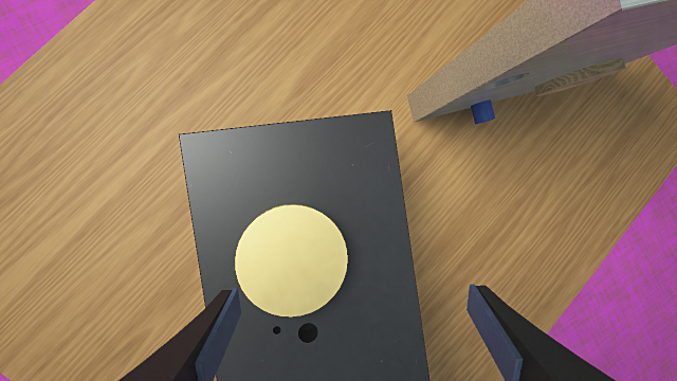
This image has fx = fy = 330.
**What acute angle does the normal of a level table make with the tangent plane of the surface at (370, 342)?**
90 degrees.

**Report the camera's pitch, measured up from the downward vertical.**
9 degrees.

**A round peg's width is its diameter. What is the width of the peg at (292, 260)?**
2 in.

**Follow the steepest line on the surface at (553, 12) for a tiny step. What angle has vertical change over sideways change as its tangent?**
90 degrees.

